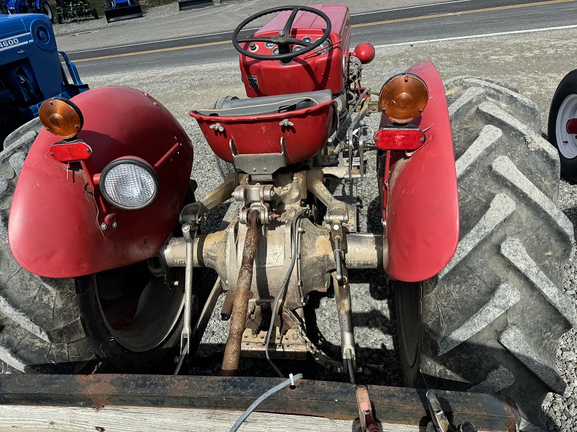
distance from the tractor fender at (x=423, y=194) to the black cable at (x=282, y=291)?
Close to 1.7ft.
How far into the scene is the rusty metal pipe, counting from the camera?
Depth: 4.4ft.
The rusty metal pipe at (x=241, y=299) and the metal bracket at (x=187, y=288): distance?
Approximately 1.2ft.
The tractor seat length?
around 1.5ft
